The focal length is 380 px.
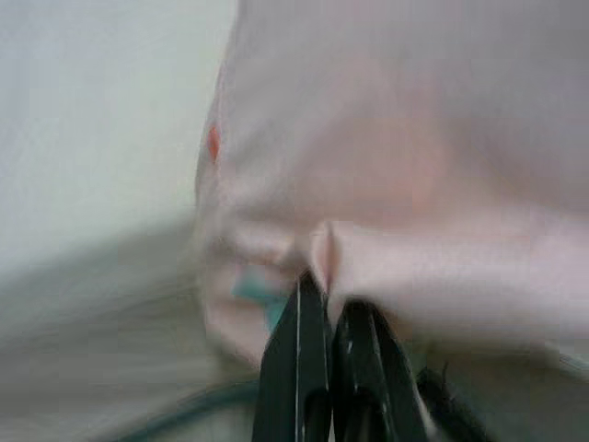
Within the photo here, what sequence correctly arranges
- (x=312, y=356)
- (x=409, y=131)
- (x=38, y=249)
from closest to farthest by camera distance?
1. (x=312, y=356)
2. (x=409, y=131)
3. (x=38, y=249)

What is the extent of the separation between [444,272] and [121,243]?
0.20 metres

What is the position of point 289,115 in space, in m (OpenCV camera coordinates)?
(-0.003, -0.030, 0.108)

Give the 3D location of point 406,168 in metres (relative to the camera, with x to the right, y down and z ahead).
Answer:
(0.027, -0.013, 0.093)

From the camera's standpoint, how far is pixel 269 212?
10.5 cm

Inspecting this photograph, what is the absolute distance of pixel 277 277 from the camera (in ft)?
0.33

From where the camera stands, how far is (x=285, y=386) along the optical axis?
2.64 inches

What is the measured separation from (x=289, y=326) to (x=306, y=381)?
16 mm

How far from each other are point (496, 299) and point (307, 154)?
58mm

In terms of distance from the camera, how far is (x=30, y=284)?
8.78 inches

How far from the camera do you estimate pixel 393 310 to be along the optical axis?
0.251 ft

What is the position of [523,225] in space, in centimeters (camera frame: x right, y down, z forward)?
(4.6, 0.1, 7.6)

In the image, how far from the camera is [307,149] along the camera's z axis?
10.3 centimetres

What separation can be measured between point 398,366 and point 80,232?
213 millimetres

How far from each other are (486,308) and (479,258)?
12 millimetres

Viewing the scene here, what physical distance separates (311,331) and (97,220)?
0.19 meters

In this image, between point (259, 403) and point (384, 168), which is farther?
point (384, 168)

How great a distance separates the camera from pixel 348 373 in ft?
0.23

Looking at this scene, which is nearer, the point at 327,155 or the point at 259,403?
the point at 259,403

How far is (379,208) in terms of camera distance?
9.3 centimetres

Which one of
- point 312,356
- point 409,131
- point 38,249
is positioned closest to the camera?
point 312,356

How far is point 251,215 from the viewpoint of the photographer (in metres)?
0.11
